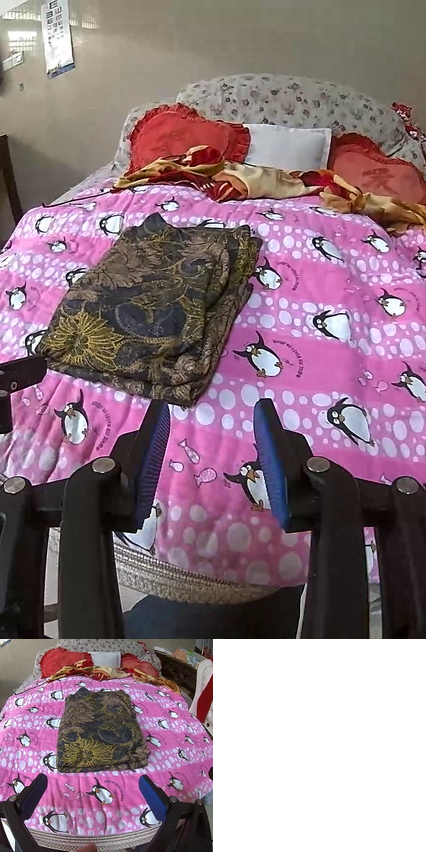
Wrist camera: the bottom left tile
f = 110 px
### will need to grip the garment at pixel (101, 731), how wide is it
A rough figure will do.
The garment at pixel (101, 731): about 23 cm.

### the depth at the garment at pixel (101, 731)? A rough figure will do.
Looks like 29 cm.

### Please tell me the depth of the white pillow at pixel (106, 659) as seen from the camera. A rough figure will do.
That's 72 cm.

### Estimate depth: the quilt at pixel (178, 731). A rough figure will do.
It's roughly 32 cm from the lens.

